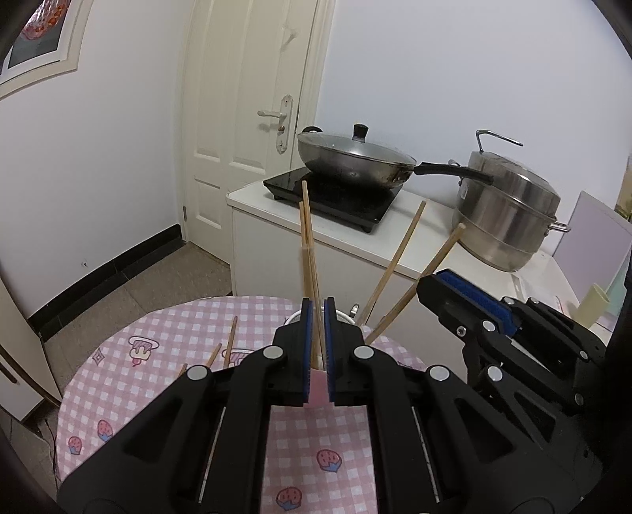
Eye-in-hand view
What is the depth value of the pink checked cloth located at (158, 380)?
~228 mm
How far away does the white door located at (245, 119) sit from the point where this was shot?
~995 mm
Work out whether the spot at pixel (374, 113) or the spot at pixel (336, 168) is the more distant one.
The spot at pixel (374, 113)
